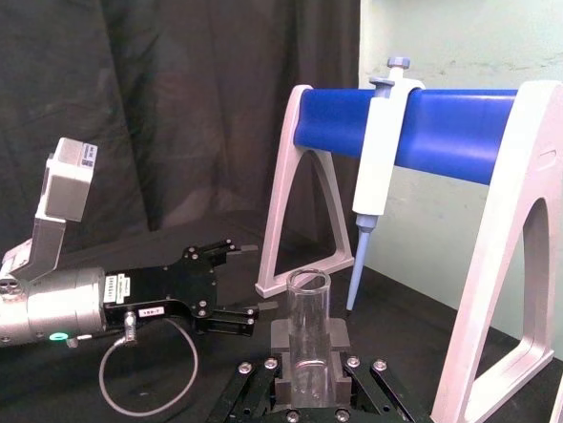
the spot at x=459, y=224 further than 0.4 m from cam yes
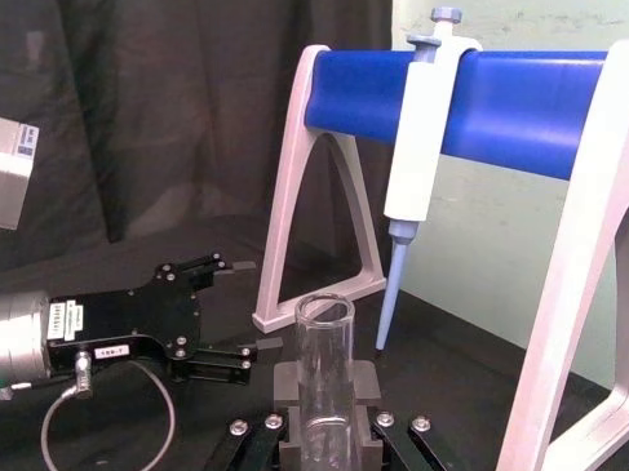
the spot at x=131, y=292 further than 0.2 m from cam yes
